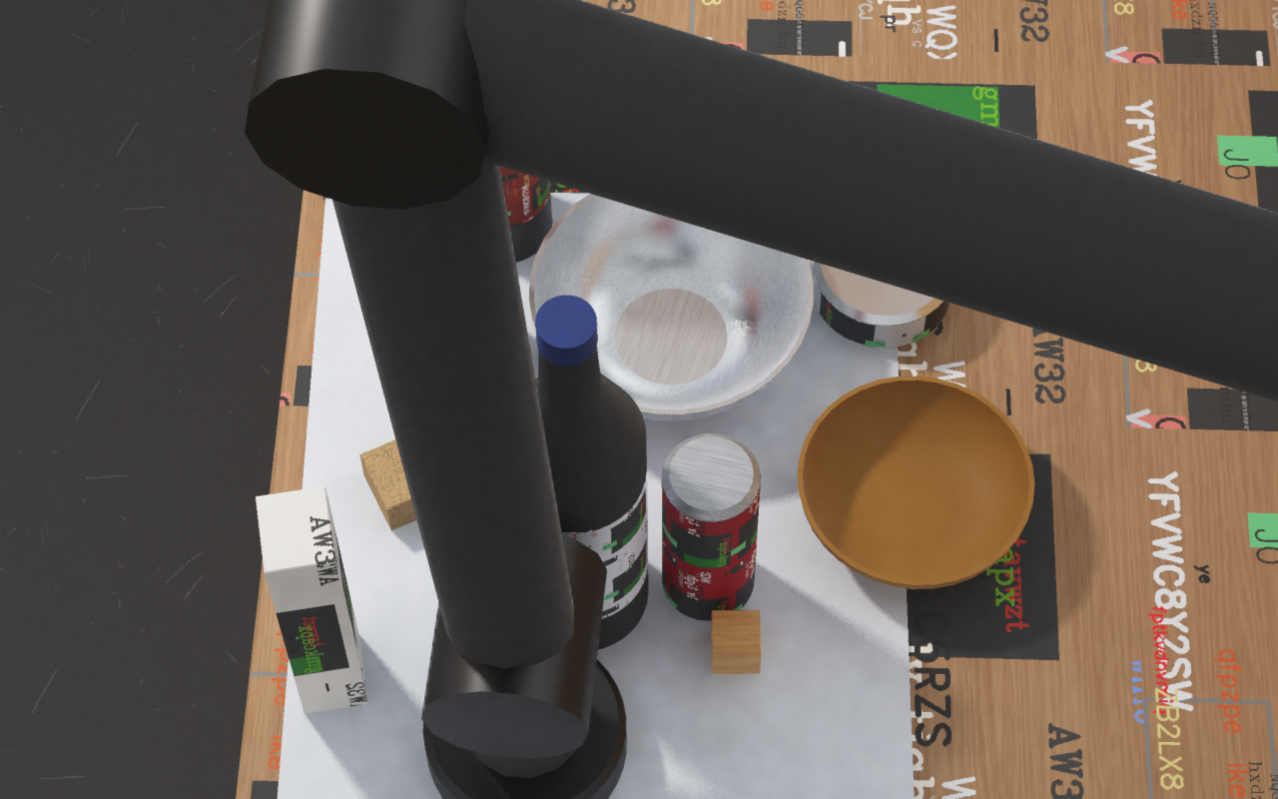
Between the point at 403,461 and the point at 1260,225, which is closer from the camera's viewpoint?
the point at 1260,225

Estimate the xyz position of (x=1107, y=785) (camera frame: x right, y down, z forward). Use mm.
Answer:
(260, 214, 1562)

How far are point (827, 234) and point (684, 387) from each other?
0.696 m

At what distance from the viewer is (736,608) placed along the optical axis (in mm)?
1604

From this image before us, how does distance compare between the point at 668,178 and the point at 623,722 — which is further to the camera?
the point at 623,722

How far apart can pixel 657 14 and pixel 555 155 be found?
85.6cm

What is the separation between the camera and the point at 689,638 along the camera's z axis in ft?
5.269

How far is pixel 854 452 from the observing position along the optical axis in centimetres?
165.4

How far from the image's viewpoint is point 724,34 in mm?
1818

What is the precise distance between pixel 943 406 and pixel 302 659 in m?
0.407

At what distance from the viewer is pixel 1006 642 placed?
1605 mm

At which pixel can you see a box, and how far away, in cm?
(312, 598), 146.1 cm

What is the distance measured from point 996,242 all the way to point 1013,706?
0.652m

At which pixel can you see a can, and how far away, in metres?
(709, 524), 1.501 metres

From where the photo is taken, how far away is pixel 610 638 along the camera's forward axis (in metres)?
1.596

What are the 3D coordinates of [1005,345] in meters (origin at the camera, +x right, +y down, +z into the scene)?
(0.221, -0.033, 1.702)

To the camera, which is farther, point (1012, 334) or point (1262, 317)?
point (1012, 334)

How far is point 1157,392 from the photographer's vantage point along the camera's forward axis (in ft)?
5.528

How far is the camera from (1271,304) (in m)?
0.982
